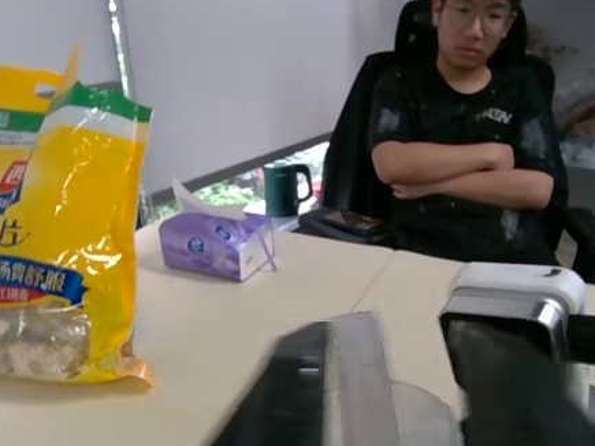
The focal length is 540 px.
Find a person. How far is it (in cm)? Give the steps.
Position in the image: (469, 119)
Endpoints: (371, 116), (553, 116)
Size in pixels = 553 − 371 = 182 px
Actual size ≈ 40.4 cm
Depth = focal length × actual size / size in pixels = 540 × 40.4 / 182 = 119.9 cm
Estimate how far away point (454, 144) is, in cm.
117.9
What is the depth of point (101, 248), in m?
0.468
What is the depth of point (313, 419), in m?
0.069
